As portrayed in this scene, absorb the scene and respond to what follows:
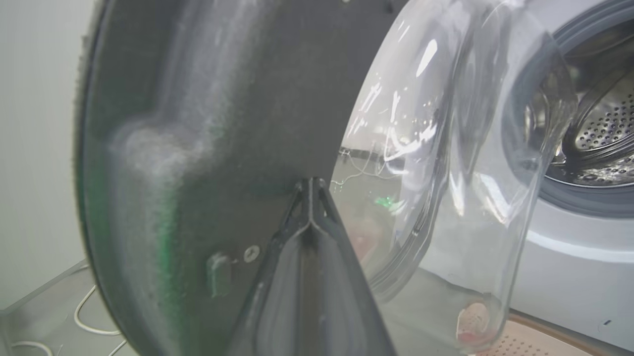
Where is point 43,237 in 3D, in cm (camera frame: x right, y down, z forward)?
(-77.0, 19.0, 65.5)

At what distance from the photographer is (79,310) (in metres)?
0.636

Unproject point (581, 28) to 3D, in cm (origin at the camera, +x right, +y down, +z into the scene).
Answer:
(37.0, -19.8, 31.3)

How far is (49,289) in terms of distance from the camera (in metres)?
0.700

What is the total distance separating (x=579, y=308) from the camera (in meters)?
0.470

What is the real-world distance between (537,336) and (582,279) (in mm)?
153

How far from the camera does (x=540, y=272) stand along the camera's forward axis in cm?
48.0

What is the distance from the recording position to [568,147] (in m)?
0.675

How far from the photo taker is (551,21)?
1.069ft

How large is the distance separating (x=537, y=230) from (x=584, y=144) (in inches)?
16.53

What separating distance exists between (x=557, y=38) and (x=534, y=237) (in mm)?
355

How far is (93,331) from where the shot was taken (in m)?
0.582

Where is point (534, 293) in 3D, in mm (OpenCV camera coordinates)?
(476, 267, 508)

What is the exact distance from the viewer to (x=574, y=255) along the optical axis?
432 mm

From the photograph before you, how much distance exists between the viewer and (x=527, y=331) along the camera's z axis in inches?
16.36
